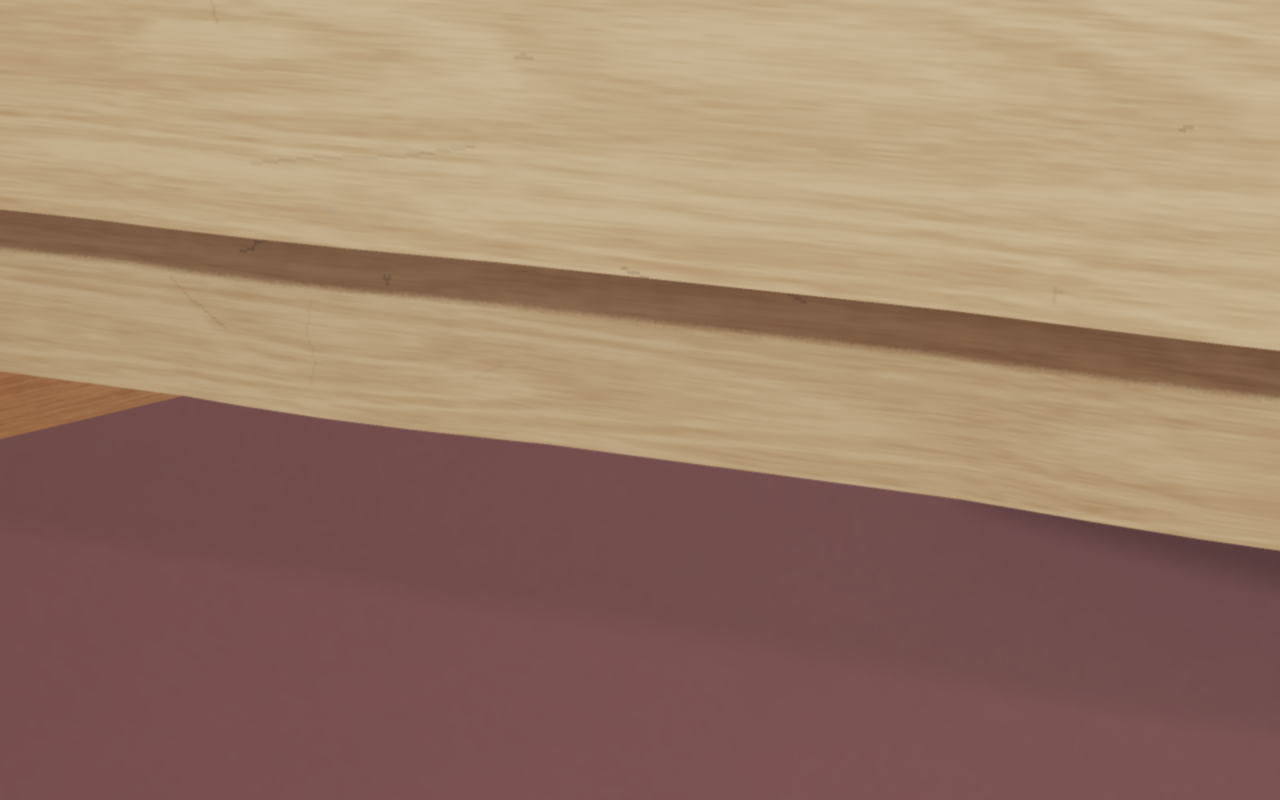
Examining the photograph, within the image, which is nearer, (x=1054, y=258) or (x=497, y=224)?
(x=1054, y=258)

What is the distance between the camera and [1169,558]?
1.792 ft

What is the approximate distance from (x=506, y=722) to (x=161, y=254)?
0.175m

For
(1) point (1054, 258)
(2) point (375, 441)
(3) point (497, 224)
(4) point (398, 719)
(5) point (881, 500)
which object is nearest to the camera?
(1) point (1054, 258)

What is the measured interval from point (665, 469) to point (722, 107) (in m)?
0.361

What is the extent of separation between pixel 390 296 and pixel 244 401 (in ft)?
0.108

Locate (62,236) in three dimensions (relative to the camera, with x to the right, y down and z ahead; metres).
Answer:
(-0.092, -0.026, 0.306)

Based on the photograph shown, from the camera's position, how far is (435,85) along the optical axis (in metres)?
0.259

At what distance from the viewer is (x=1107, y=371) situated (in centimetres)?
26.0

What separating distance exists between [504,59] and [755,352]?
0.182 ft

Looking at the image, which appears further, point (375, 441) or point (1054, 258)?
point (375, 441)

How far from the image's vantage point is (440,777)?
41.6cm

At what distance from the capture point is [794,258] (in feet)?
0.822

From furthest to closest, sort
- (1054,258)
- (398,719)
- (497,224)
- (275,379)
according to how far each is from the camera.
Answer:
1. (398,719)
2. (275,379)
3. (497,224)
4. (1054,258)

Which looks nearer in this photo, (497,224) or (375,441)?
(497,224)

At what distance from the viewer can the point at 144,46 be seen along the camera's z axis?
0.272 meters

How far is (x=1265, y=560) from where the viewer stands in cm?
54.7

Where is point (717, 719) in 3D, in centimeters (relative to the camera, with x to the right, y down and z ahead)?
(1.8, 7.4, 44.5)

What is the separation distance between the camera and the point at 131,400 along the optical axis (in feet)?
10.376

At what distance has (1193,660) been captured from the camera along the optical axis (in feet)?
1.583

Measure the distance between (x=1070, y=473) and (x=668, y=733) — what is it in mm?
192

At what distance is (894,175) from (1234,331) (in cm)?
4.6

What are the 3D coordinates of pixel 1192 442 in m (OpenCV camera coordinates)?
(0.074, 0.006, 0.258)
